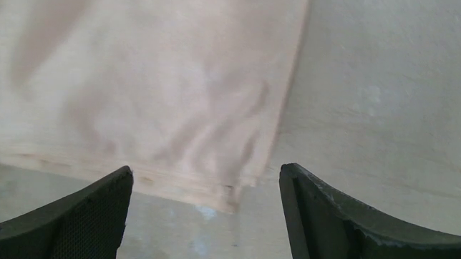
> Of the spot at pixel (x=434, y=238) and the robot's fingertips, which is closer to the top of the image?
the robot's fingertips
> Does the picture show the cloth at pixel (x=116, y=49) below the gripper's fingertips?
no
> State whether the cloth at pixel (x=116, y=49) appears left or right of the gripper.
left
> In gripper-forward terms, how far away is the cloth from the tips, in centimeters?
10.8
